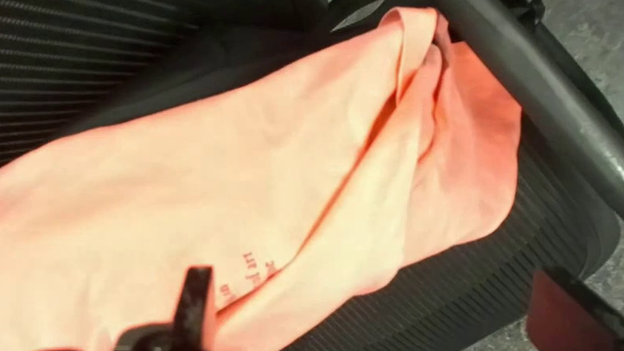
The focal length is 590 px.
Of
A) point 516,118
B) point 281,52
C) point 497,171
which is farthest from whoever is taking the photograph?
point 516,118

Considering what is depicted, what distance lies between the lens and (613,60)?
986 mm

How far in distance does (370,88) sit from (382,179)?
4.7cm

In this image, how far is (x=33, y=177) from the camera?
10.80 inches

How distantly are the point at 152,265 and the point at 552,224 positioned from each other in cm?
49.9

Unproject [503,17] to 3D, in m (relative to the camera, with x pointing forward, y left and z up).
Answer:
(0.376, -0.115, 0.095)

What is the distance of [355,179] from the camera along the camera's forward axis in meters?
0.296

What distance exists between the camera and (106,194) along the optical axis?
27.0cm

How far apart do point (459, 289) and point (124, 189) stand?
0.559 metres

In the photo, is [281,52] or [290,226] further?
[281,52]

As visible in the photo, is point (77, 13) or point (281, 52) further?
point (281, 52)

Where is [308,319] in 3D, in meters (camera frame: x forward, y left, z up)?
(0.318, 0.002, -0.079)

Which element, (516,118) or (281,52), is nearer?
(281,52)

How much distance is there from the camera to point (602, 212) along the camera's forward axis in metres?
0.613

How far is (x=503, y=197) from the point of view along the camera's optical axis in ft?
1.355

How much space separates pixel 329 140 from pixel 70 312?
15.5 centimetres

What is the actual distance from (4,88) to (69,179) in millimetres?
60

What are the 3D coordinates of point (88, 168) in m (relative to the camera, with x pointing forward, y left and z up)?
(0.270, 0.107, 0.003)

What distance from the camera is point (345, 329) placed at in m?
0.800

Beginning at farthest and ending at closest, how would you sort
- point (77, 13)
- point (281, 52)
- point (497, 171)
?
point (497, 171) → point (281, 52) → point (77, 13)

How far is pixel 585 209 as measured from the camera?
61.7 centimetres

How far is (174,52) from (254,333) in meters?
0.160

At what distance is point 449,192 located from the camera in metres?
0.351
